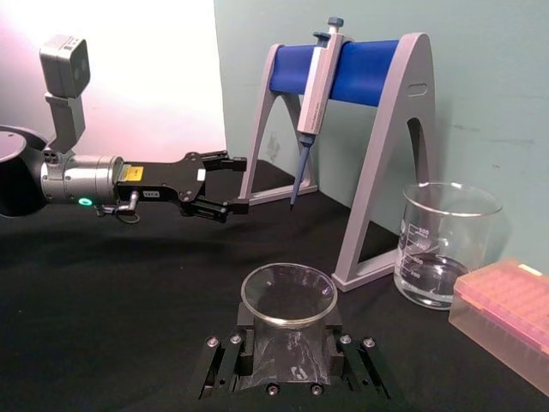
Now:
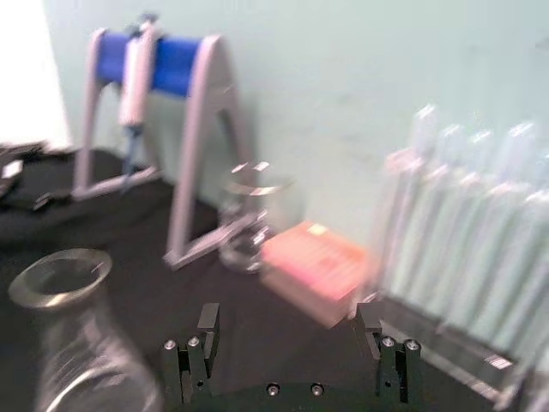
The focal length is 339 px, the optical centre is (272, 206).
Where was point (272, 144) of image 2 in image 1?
[464, 158]
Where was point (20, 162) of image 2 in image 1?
[204, 170]
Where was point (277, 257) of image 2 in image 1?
[476, 298]
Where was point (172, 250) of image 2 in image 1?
[341, 270]
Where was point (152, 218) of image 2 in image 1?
[312, 232]
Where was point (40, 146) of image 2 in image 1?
[224, 155]
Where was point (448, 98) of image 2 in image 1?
out of view
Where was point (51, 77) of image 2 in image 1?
[221, 95]
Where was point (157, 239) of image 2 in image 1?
[320, 255]
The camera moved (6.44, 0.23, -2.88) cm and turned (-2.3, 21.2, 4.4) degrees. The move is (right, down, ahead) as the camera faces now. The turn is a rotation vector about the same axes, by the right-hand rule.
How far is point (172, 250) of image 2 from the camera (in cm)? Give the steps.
Match in image 1: (341, 270)
Lens distortion: small
Corrected for the turn = (341, 270) rotated by (2.3, -21.2, -4.4) degrees = (218, 255)
Parallax in x = 218 - 172 = 46 px
Pixels from centre = 218 - 272 = -54 px
Depth = (focal length · move right - pixels from centre · move ahead) / parallax = (339 · 6.44 - (-54) · (-2.88)) / 46 = (2183.16 - 155.52) / 46 = 2027.64 / 46 = 44.1 cm
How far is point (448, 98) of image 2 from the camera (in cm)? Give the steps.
Match in image 1: out of view, so can't triangulate
Depth by eye ≈ 31.2 cm
